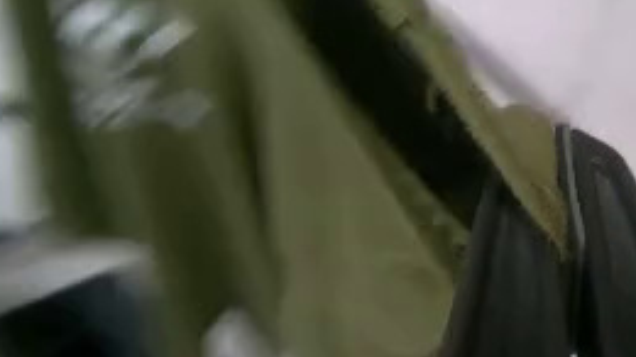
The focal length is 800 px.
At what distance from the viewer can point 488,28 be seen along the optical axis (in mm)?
1284

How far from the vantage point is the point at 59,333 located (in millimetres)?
841

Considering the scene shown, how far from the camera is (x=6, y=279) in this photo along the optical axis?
86.4 cm

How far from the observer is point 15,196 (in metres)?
1.151

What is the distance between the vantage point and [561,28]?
1285 mm

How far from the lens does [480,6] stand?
130.4 centimetres

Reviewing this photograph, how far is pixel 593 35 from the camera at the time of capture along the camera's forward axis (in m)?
1.282

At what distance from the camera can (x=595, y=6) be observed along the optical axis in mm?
1306
